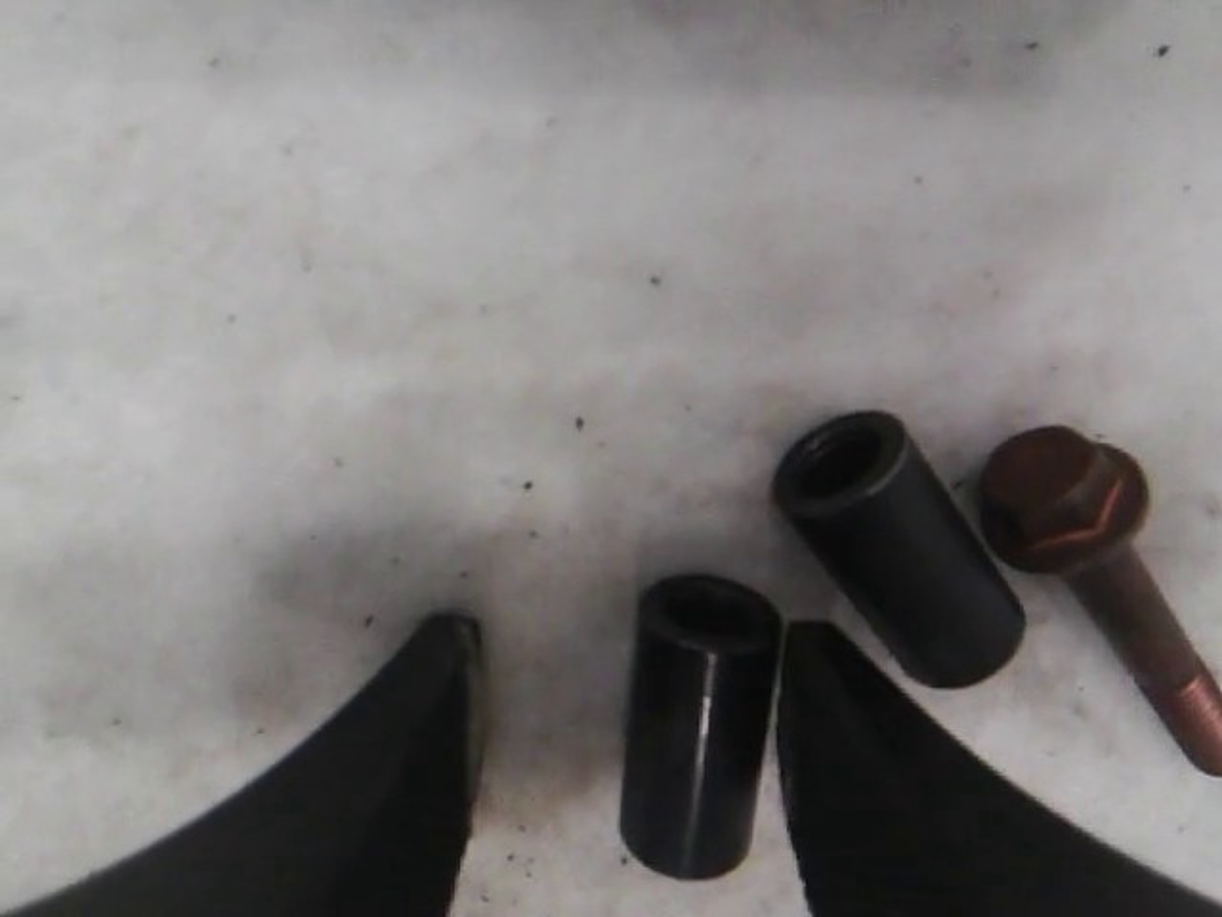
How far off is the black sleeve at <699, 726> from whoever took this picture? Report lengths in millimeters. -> 105 mm
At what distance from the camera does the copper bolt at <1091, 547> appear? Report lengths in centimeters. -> 11.4 cm
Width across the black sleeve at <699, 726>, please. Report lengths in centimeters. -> 1.6 cm
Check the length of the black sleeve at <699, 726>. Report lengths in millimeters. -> 35 mm
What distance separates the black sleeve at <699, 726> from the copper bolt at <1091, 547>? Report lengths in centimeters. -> 5.2 cm
